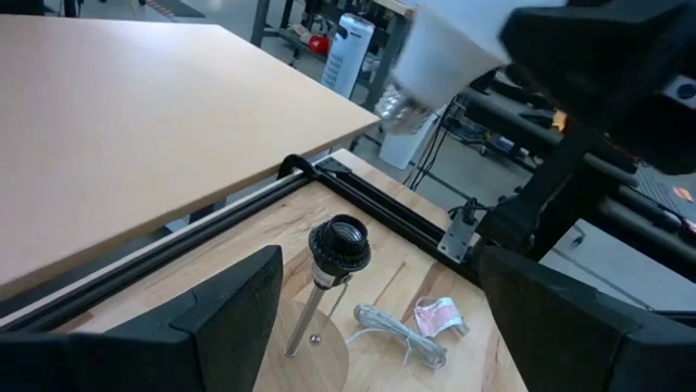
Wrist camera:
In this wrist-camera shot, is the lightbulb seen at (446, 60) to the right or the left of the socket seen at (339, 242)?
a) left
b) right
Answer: b) right
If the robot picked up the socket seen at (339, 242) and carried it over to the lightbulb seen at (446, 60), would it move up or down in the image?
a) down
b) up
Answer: b) up
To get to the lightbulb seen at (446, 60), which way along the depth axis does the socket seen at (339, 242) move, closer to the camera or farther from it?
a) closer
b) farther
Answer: a) closer
